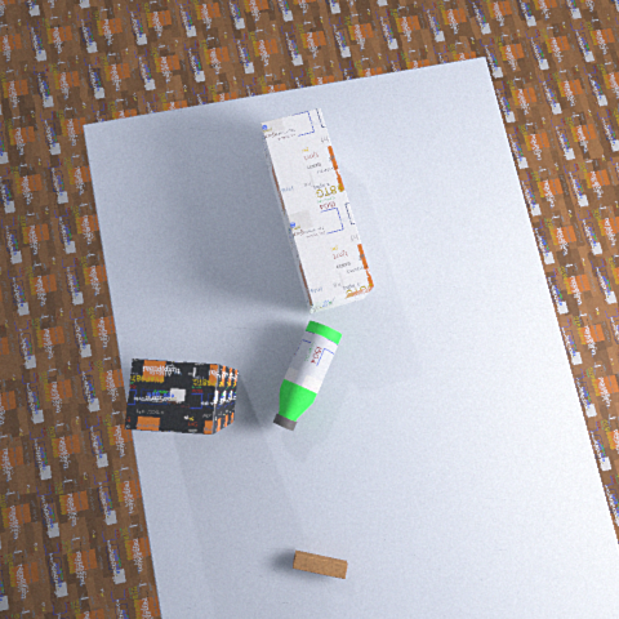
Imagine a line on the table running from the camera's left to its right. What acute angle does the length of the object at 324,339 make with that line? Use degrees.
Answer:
66
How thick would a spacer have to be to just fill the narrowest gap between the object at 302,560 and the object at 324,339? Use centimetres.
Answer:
15.8
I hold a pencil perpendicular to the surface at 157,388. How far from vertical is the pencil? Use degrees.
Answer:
0
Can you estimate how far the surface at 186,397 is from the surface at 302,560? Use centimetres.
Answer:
30.5
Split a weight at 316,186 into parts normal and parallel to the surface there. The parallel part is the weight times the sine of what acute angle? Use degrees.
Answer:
0
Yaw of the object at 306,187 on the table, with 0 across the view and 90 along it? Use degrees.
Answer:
74
